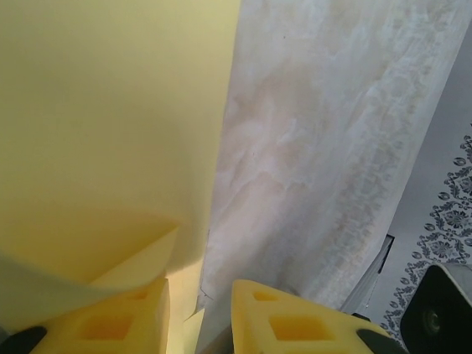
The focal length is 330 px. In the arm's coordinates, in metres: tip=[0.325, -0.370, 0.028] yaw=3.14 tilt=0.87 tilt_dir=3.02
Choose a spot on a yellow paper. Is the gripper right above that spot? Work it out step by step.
Yellow paper: at (81, 82)
Going straight down, the gripper lands at: (177, 277)
Offset right in the picture: about -0.018 m
Offset up in the picture: about 0.062 m
Picture right, in the arm's axes = (cos(yaw), sin(yaw)) = (cos(3.14), sin(3.14)) = (-1.000, 0.002)
Picture up, in the arm's axes = (-sin(yaw), cos(yaw)) = (-0.002, -1.000)
Move = offset right * picture right + offset up * picture up = -0.018 * (-1.000, 0.002) + 0.062 * (-0.002, -1.000) = (0.018, -0.062) m
Goal = tip + move = (0.325, -0.370) + (0.018, -0.062) = (0.343, -0.432) m
Distance to move = sqrt(0.018^2 + (-0.062)^2) = 0.065 m
Lined up (within 0.02 m)? 0.065 >= 0.02, so no
